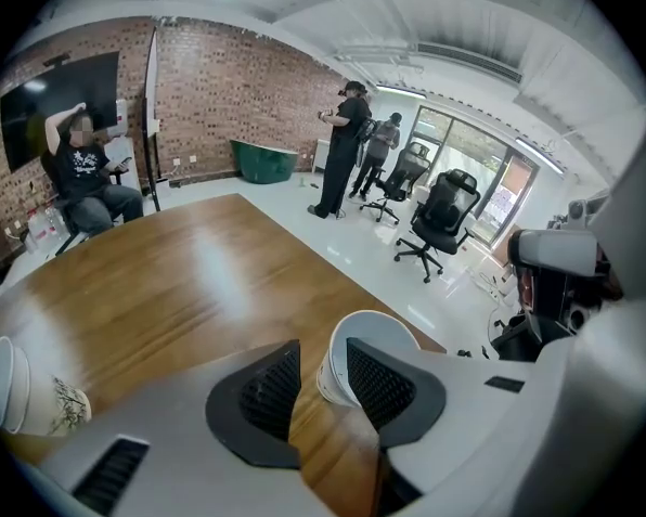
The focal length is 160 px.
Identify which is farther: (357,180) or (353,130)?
(357,180)

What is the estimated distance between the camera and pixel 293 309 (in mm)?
212

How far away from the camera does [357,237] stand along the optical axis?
6.218 ft

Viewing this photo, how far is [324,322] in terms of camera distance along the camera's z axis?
209mm

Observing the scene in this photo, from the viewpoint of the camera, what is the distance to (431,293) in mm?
1465

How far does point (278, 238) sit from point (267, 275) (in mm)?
96

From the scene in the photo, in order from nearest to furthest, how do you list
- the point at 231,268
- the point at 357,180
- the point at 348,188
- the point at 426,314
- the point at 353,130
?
the point at 231,268
the point at 426,314
the point at 353,130
the point at 357,180
the point at 348,188

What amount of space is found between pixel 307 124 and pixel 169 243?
3964mm

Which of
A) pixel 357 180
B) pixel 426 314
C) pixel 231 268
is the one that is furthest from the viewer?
pixel 357 180

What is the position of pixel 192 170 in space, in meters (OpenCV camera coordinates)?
(-2.006, -1.345, 1.930)

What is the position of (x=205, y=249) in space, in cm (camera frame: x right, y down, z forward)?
(-20.0, -1.4, 24.4)

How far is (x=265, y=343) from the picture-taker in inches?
6.70

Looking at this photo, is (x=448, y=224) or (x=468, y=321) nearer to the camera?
(x=468, y=321)

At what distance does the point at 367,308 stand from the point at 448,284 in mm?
2005

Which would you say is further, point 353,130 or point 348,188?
point 348,188

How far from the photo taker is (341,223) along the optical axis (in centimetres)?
206.5

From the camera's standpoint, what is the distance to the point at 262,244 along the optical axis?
0.952 feet

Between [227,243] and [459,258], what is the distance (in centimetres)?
318.8

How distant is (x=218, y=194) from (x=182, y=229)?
2.18 m

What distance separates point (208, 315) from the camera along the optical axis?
171 millimetres

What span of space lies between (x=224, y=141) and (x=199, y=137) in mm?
415

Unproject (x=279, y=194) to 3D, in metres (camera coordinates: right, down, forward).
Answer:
(-0.659, -0.961, 2.319)

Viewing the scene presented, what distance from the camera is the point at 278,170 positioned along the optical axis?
2.52 m
